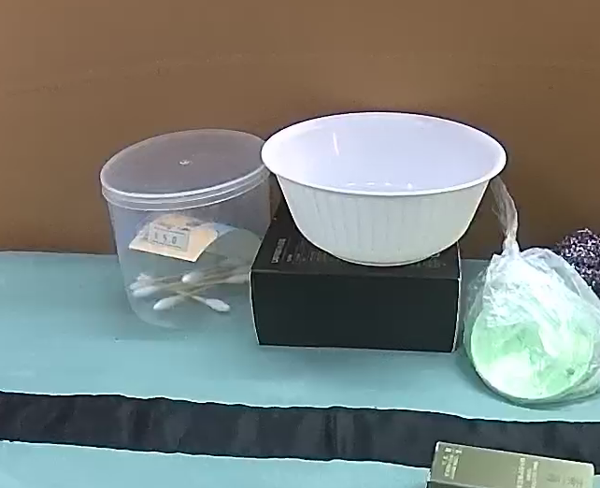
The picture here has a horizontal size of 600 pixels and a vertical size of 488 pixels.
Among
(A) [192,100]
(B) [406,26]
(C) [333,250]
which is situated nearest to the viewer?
(C) [333,250]

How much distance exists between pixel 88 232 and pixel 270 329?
17.9cm

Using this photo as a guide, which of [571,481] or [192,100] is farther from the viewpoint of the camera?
[192,100]

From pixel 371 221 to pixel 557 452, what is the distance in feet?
0.416

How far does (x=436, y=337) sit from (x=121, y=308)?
18.3 cm

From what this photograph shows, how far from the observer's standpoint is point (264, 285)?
13.36 inches

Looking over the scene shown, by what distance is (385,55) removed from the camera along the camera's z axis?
0.379 metres

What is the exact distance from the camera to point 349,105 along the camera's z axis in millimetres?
397

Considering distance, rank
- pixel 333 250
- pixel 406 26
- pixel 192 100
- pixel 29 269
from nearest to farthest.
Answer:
pixel 333 250 < pixel 406 26 < pixel 192 100 < pixel 29 269

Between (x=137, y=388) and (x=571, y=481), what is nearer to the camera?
(x=571, y=481)

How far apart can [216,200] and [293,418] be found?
0.115 meters

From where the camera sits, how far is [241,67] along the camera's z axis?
39.8 cm

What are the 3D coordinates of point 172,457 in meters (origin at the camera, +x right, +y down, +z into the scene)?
(-0.056, 0.088, 0.282)

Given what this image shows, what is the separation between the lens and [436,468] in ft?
0.778

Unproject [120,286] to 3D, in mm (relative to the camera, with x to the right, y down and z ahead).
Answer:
(-111, 23, 421)

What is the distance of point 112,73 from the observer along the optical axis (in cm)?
41.2

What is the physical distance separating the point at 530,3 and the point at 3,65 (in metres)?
0.322

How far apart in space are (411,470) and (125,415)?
0.135 meters

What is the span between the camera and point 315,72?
1.285 ft

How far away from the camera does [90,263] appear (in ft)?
1.490

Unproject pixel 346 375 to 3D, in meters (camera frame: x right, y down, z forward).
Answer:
(0.022, 0.062, 0.326)

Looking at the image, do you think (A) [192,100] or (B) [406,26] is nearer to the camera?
(B) [406,26]

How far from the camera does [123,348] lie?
1.184ft
